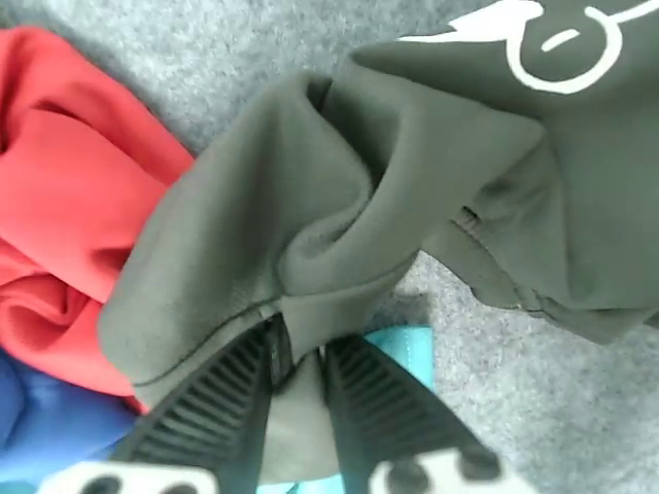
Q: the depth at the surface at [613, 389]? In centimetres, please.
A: 20.9 cm
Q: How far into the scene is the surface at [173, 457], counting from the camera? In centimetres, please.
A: 8.0 cm
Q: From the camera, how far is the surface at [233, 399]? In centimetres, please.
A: 9.6 cm
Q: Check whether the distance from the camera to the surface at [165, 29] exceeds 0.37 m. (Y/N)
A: N
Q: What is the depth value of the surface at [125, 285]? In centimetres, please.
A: 12.0 cm
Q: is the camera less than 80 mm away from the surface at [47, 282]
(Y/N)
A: N
